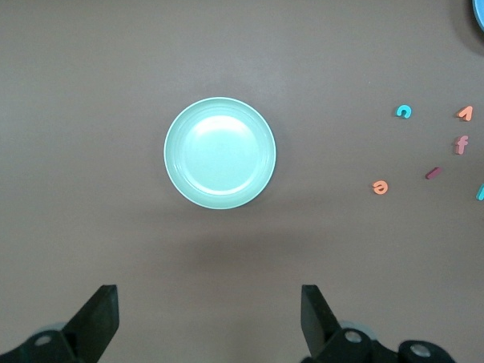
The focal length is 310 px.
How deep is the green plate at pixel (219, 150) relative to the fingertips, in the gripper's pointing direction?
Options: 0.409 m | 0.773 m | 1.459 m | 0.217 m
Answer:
0.409 m
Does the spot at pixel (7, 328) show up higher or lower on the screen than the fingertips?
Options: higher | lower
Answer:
lower
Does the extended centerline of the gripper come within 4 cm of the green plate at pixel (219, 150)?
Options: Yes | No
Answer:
No
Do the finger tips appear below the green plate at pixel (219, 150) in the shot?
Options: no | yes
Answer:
yes
